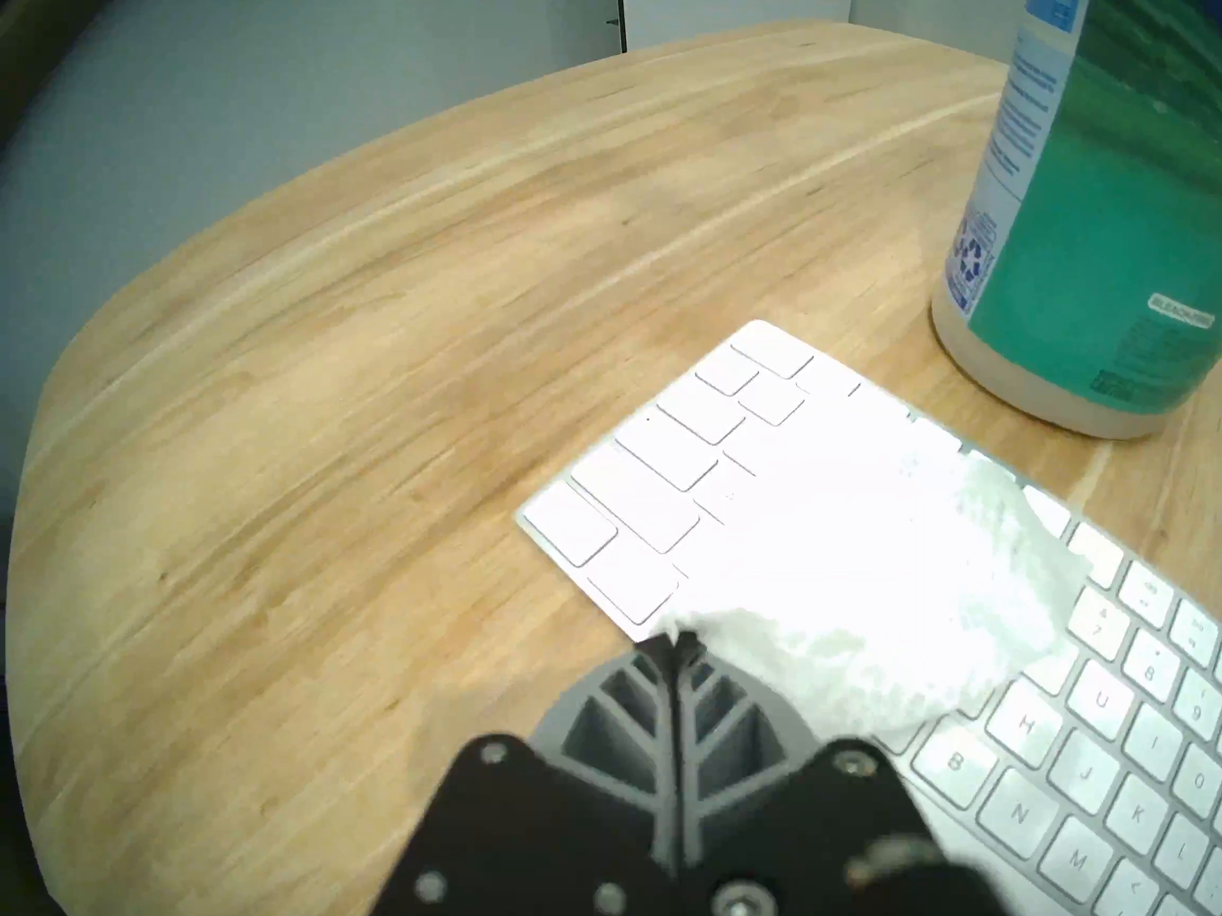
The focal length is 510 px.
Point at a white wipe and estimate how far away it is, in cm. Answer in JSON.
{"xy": [892, 581], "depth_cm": 12.9}
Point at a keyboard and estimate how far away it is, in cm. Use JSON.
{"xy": [1147, 793], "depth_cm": 9.8}
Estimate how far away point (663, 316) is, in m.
0.206
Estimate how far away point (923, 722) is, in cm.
11.5
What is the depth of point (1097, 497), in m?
0.153
